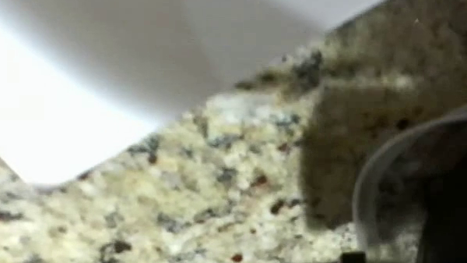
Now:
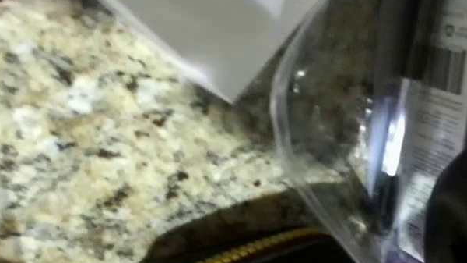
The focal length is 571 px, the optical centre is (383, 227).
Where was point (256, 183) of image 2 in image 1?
[236, 257]
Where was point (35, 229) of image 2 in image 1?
out of view
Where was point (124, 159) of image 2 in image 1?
[31, 223]
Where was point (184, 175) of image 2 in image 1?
[125, 245]
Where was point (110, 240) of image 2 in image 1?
out of view
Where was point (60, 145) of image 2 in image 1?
out of view
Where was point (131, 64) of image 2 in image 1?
hidden
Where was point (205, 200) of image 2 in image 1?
out of view
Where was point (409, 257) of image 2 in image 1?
out of view
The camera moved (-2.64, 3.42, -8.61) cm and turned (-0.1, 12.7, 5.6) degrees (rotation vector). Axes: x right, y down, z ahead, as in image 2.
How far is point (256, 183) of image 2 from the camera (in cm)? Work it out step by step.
Same point in image 1: (236, 257)
Lens distortion: small
Without the rotation = (236, 257) rotated by (0.1, -12.7, -5.6) degrees = (95, 281)
Disparity in x = 95 − 256 = -161 px
Pixels from centre = 95 − 383 = -288 px
Depth = (focal length × move right − pixels from centre × move ahead) / disparity = (571 × (-2.64) − (-288) × (-8.61)) / (-161) = (-1507.44 − 2479.68) / (-161) = -3987.12 / (-161) = 24.8 cm
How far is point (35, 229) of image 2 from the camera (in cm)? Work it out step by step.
Same point in image 1: out of view, so can't triangulate
Depth ≈ 20.2 cm
